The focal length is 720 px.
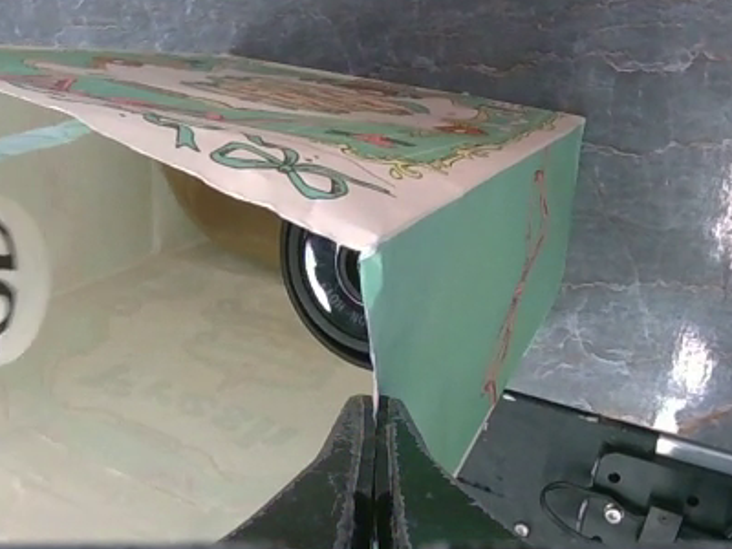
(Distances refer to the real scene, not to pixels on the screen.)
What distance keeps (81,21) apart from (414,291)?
40.0 cm

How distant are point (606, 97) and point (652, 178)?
0.148 feet

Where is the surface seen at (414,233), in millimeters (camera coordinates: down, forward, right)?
(-8, 136, 9)

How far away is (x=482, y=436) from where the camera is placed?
406 millimetres

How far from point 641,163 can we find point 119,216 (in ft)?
0.82

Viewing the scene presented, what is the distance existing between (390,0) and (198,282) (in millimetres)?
178

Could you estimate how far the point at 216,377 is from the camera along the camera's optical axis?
0.898 ft

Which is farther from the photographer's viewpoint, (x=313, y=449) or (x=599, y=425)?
(x=599, y=425)

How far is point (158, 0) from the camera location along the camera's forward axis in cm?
43.4

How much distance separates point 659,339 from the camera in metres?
0.36

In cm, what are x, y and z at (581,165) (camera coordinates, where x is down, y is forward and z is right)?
(-5.4, 35.9, 10.8)

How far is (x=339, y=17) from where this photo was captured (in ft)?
1.29

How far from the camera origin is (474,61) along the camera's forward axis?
37.0cm

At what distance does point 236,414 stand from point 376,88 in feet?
0.56

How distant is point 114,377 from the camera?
0.26 meters

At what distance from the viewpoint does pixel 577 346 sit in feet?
1.24

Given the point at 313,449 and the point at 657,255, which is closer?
the point at 313,449

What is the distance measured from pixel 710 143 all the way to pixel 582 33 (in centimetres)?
8.0

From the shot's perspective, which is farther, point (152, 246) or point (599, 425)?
point (599, 425)

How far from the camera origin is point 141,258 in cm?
34.8

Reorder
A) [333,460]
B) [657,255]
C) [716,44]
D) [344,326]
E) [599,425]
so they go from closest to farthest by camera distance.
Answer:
[333,460] < [344,326] < [716,44] < [657,255] < [599,425]

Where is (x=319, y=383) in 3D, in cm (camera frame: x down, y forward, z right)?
(4.3, 27.8, -1.8)

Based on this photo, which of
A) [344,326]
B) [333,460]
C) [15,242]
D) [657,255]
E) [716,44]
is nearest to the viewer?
[333,460]
